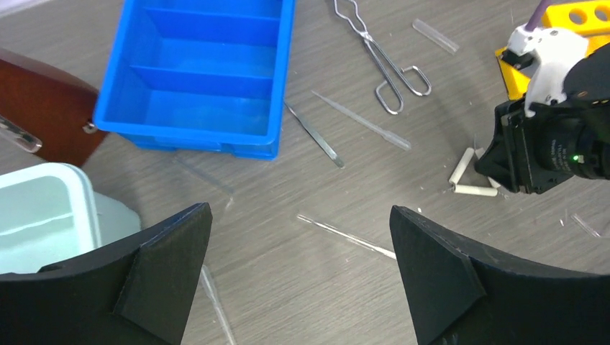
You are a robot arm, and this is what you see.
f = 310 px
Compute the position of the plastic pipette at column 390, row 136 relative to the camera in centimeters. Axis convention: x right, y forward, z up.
(11.6, 41.9, 4.9)

